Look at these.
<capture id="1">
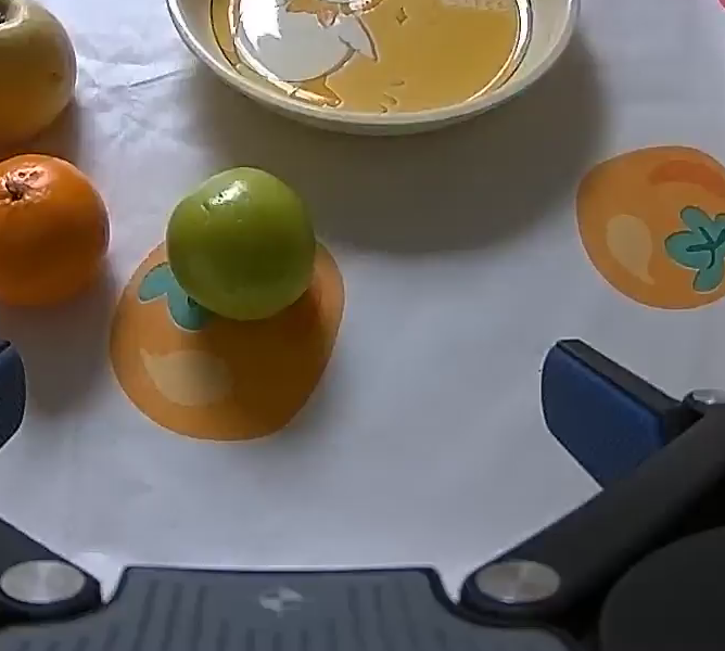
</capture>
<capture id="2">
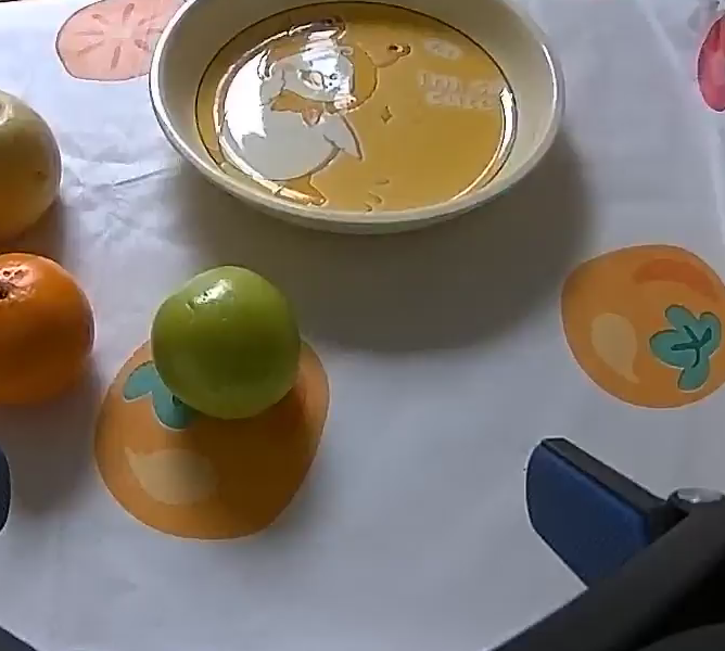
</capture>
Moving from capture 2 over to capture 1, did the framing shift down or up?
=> down
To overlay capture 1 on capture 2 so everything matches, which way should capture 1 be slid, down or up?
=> down
